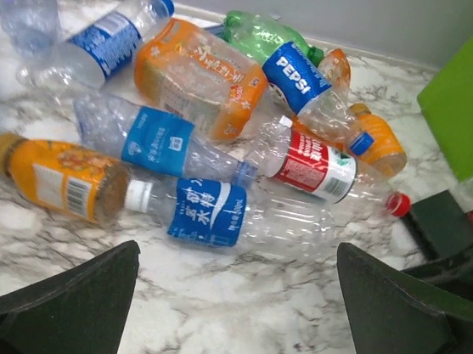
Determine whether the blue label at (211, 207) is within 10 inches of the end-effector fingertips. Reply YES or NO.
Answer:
YES
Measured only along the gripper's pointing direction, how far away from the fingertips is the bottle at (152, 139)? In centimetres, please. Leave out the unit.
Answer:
19.1
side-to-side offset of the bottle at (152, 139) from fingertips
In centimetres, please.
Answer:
left: 9.6
